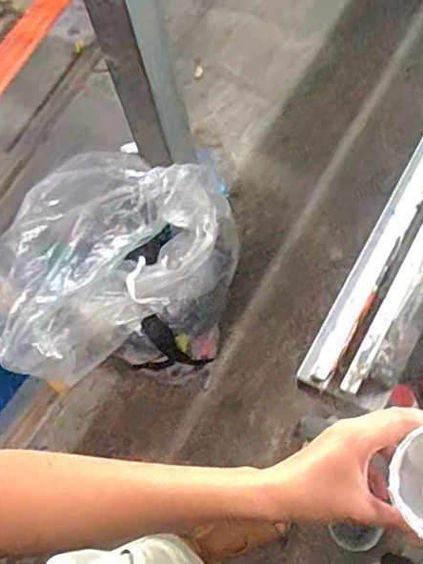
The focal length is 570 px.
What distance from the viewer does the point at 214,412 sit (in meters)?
1.41

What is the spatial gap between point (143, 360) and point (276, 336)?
334mm

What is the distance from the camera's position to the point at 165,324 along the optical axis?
1347 millimetres

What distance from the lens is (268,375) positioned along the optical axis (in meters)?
1.41

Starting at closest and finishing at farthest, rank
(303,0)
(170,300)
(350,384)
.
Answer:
(350,384) < (170,300) < (303,0)

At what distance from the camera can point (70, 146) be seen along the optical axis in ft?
5.41

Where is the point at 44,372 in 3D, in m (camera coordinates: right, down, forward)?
(-0.380, 0.220, 1.335)

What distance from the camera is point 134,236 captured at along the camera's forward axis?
1367mm

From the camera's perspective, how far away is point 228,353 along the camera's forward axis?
55.05 inches

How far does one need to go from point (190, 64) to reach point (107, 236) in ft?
2.08

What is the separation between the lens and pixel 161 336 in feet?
4.43

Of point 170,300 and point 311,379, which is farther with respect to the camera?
point 170,300

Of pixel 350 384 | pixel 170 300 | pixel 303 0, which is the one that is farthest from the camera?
pixel 303 0

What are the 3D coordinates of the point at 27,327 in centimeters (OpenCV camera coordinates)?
(-39.5, 11.2, 129.2)

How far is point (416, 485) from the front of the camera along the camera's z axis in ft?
1.45

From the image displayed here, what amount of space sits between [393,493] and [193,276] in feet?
3.09

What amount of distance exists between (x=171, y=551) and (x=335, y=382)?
29.8cm

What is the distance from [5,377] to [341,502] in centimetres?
107.9

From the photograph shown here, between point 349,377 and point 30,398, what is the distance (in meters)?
0.99

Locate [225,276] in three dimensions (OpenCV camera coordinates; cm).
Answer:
(3.7, 0.0, 139.4)

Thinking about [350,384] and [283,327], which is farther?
[283,327]

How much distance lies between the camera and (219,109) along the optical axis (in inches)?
68.14
